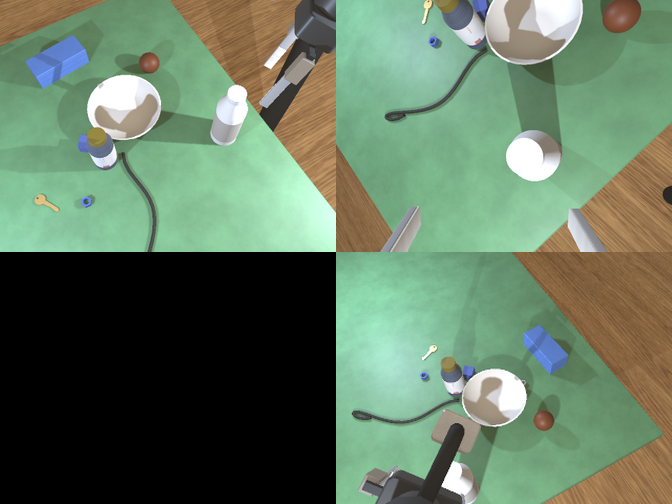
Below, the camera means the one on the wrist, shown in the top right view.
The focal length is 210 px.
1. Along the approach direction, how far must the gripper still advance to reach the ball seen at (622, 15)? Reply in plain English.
The approach depth from the fingertips to the ball seen at (622, 15) is about 18 cm.
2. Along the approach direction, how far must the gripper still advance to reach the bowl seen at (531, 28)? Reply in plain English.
The approach depth from the fingertips to the bowl seen at (531, 28) is about 25 cm.
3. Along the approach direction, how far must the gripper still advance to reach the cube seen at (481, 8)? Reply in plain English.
The approach depth from the fingertips to the cube seen at (481, 8) is about 27 cm.
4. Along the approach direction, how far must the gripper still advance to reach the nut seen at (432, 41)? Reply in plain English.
The approach depth from the fingertips to the nut seen at (432, 41) is about 31 cm.
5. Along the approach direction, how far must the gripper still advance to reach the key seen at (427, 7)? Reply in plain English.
The approach depth from the fingertips to the key seen at (427, 7) is about 34 cm.
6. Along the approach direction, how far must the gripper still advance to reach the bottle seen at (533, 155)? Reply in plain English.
The approach depth from the fingertips to the bottle seen at (533, 155) is about 5 cm.
